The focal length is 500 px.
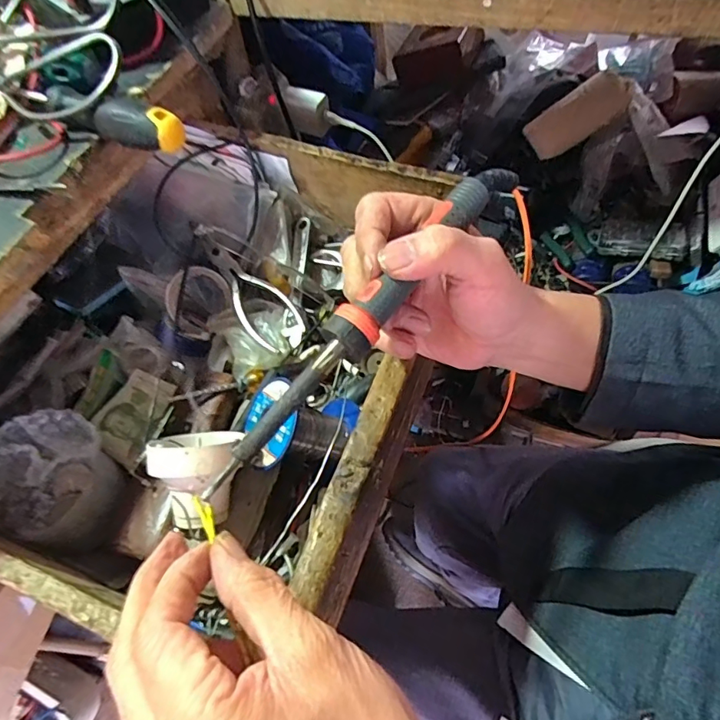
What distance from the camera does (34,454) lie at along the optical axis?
33.3 cm

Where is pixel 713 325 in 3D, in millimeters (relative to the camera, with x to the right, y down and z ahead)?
(220, -22, 312)

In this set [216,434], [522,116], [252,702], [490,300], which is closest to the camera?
[252,702]

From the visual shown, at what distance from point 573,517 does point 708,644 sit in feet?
0.621

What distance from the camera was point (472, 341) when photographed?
11.82 inches

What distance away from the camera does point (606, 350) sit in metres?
0.310

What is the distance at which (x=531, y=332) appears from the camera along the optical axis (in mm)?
298

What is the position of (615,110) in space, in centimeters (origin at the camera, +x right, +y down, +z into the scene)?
(34.7, -33.9, 68.2)

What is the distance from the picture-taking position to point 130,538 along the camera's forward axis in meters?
0.347

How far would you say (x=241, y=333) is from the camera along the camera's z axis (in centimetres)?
43.2

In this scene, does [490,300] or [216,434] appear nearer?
[490,300]

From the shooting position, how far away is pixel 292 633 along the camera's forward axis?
18.7 cm

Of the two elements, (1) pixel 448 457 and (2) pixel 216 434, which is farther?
(1) pixel 448 457

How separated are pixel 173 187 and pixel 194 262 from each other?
0.081 metres

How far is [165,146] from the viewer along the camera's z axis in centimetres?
32.5

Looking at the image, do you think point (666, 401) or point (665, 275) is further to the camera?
point (665, 275)

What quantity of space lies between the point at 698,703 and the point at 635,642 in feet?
0.276

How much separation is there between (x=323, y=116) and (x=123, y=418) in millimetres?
371

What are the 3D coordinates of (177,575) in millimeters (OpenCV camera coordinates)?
(-72, 85, 197)

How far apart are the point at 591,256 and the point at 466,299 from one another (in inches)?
18.96

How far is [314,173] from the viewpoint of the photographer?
46.0 cm

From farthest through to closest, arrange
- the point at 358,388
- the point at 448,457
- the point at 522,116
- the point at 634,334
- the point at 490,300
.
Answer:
the point at 522,116, the point at 448,457, the point at 358,388, the point at 634,334, the point at 490,300
